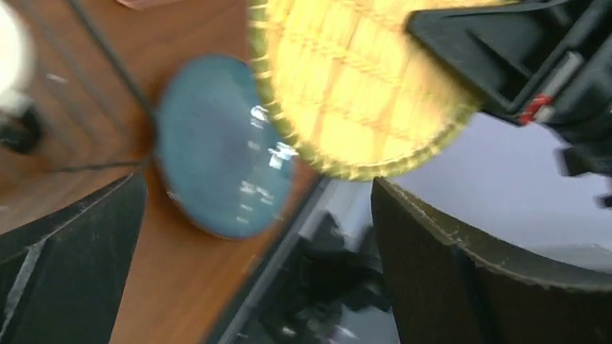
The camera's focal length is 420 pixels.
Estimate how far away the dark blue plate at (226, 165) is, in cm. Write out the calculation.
Actual span ~ 19.8 cm
Opposite edges: (179, 72), (262, 230)
Span in the image = sqrt((262 - 179)**2 + (230 - 72)**2) = 178 px
Depth = focal length * actual span / span in the image = 420 * 19.8 / 178 = 46.7 cm
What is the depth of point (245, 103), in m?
0.51
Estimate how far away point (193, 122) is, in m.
0.45
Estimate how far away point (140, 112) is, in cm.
41.7
